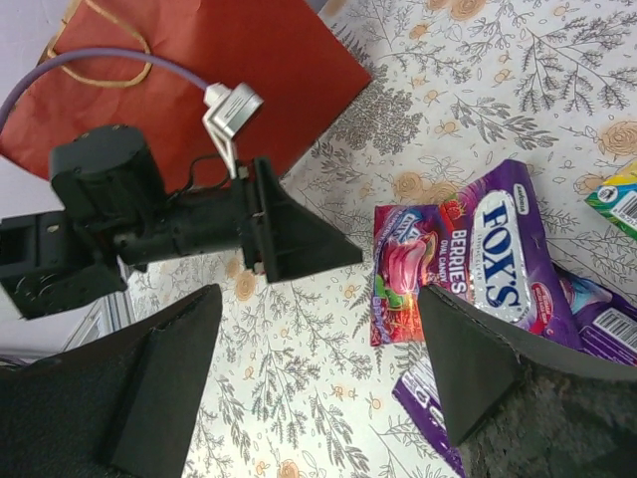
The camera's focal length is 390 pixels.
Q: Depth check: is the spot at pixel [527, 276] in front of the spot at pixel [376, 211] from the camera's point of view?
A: Yes.
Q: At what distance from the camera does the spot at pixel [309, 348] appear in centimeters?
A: 40.7 cm.
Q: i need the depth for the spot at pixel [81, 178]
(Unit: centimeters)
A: 25.4 cm.
